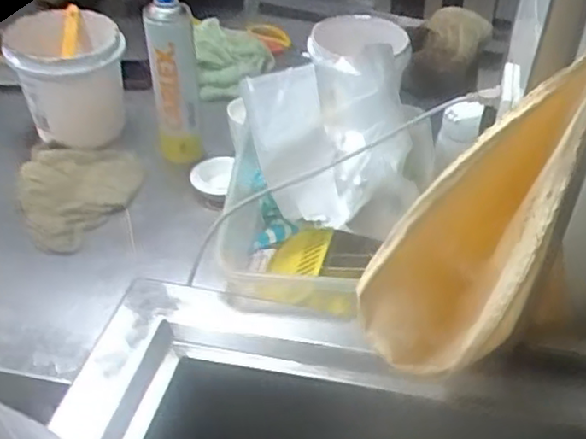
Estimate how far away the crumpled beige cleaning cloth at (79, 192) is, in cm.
91.1
